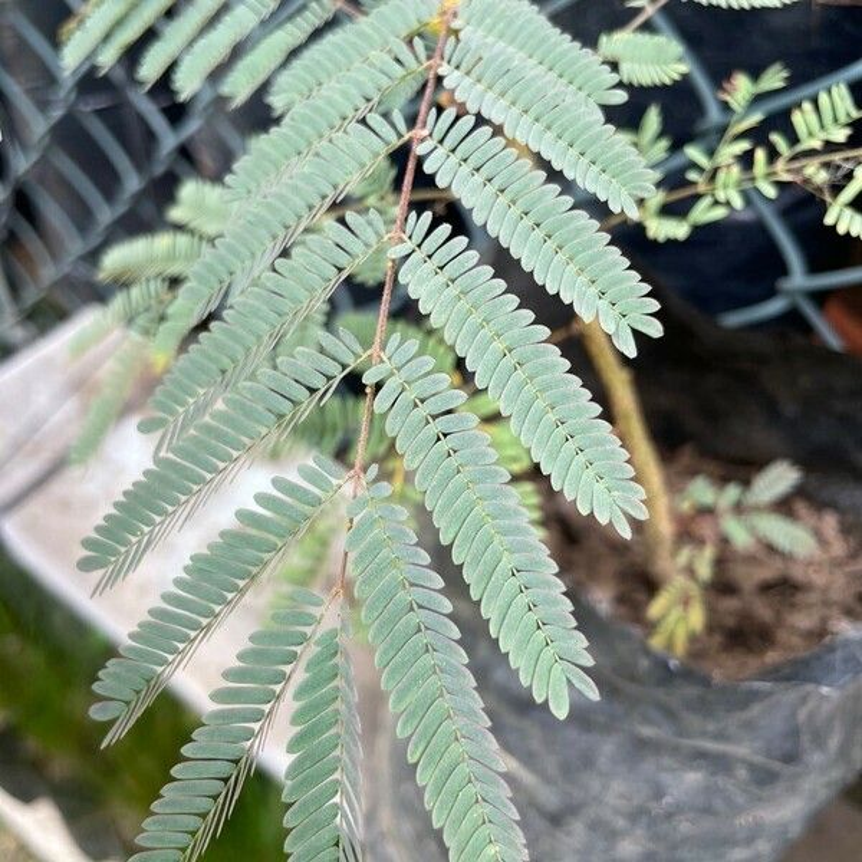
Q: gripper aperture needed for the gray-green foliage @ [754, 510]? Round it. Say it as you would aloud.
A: three centimetres
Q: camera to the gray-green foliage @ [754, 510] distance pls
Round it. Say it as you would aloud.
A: fifty-three centimetres
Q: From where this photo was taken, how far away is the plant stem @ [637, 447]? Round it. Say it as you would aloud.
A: forty-six centimetres
